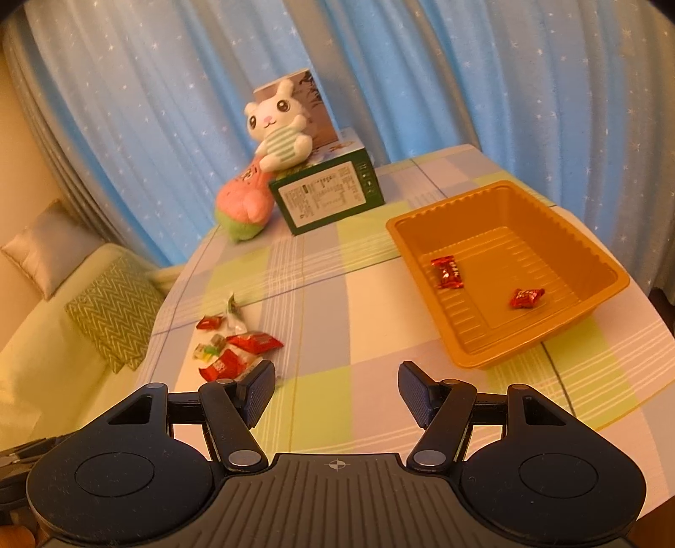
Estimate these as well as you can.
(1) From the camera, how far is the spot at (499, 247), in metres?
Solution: 0.415 metres
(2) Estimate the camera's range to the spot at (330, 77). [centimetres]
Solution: 66.6 centimetres
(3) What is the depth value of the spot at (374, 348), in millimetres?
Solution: 375 millimetres
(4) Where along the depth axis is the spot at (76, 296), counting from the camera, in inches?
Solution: 40.2 inches
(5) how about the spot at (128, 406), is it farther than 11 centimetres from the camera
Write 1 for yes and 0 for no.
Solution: 0
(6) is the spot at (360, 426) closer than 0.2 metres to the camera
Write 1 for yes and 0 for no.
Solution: 0
